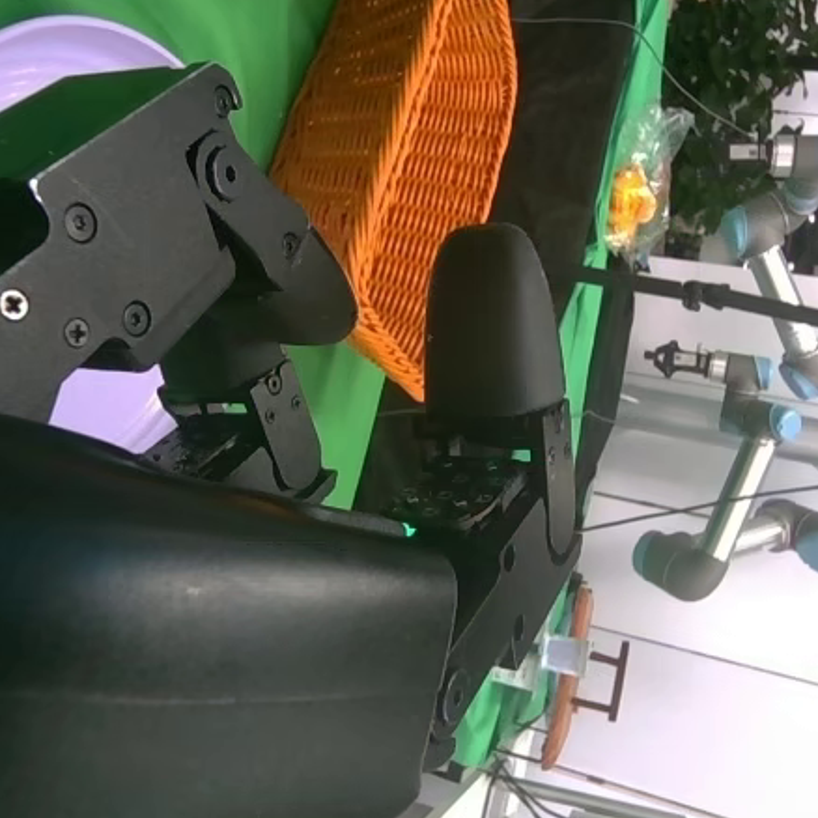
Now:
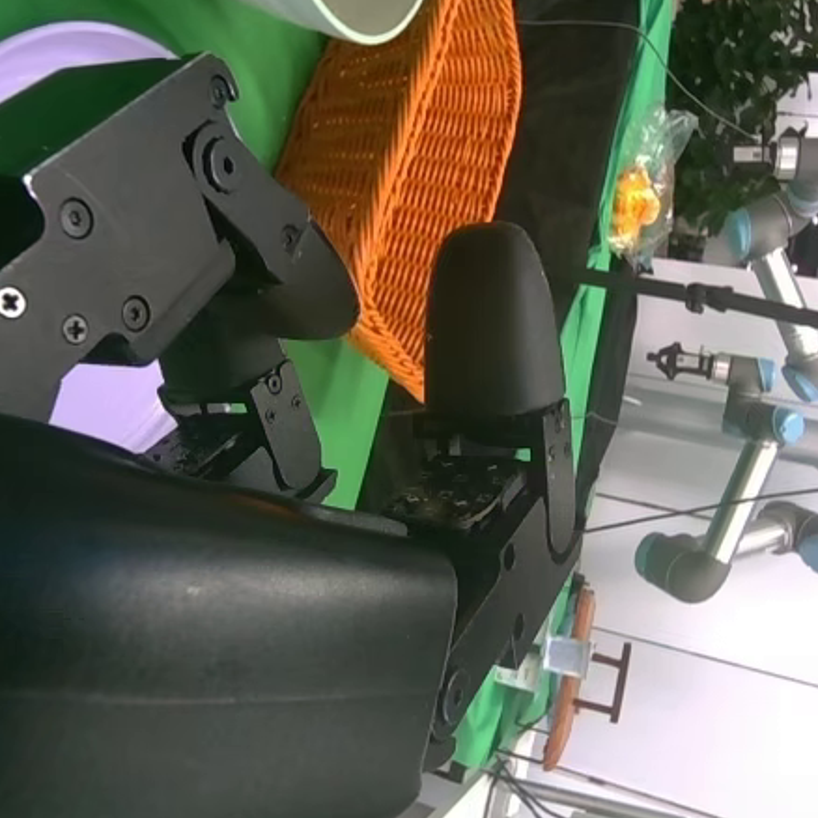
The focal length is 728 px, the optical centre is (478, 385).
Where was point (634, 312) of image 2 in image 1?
[630, 310]
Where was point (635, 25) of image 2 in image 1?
[631, 22]
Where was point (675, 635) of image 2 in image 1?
[673, 633]
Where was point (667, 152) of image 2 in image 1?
[664, 149]
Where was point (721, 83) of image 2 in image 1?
[717, 81]
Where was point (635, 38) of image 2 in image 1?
[631, 35]
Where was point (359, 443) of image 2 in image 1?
[356, 442]
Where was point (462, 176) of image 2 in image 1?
[457, 173]
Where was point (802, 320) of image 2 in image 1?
[798, 317]
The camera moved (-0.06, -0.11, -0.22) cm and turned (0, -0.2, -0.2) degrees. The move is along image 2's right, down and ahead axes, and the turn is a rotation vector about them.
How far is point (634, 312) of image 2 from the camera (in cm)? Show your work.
In image 1: (630, 310)
Lens distortion: small
Corrected for the turn = (630, 310) rotated by (0, 0.2, 0.2) degrees = (633, 310)
Parallax in y = 310 - 312 = -2 px, too small to triangulate
Depth ≈ 151.6 cm
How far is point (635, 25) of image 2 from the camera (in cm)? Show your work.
In image 1: (631, 22)
Lens distortion: small
Corrected for the turn = (631, 22) rotated by (0, 0.2, 0.2) degrees = (635, 22)
Parallax in y = 22 - 25 = -3 px, too small to triangulate
Depth ≈ 110.4 cm
